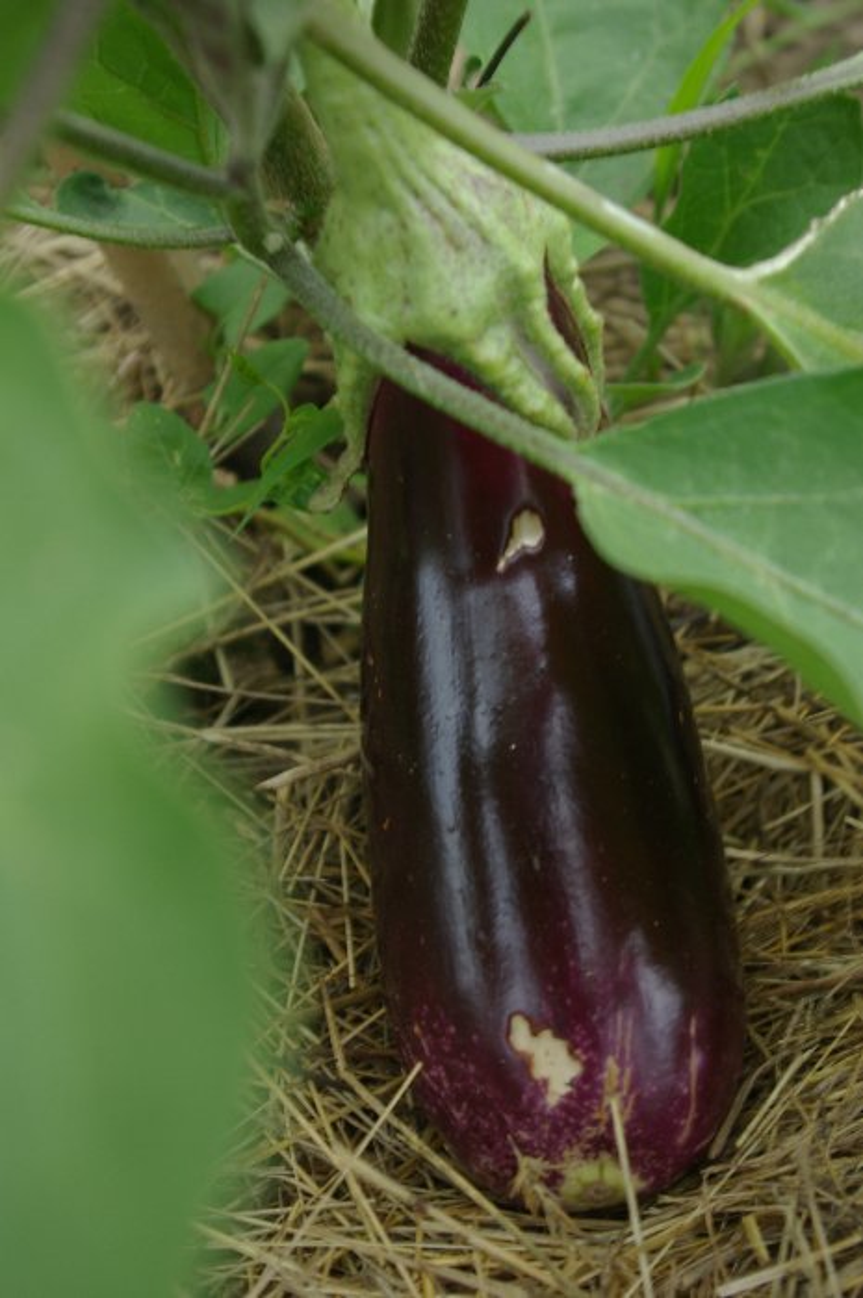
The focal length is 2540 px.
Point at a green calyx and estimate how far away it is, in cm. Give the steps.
Position in the image: (446, 262)
Edges: (305, 50), (576, 436)
Apparent size = √((576 − 305)² + (436 − 50)²) = 472 px
Physical size ≈ 9.5 cm
Distance = focal length × physical size ÷ apparent size = 2540 × 9.5 ÷ 472 = 51.1 cm
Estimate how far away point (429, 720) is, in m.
0.540
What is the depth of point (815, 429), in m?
0.458
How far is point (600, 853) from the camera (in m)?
0.530
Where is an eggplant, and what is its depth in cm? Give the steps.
Position in the image: (533, 831)
Edges: (444, 364), (615, 1202)
Apparent size = √((615 − 444)² + (1202 − 364)²) = 855 px
Physical size ≈ 18.0 cm
Distance = focal length × physical size ÷ apparent size = 2540 × 18.0 ÷ 855 = 53.5 cm
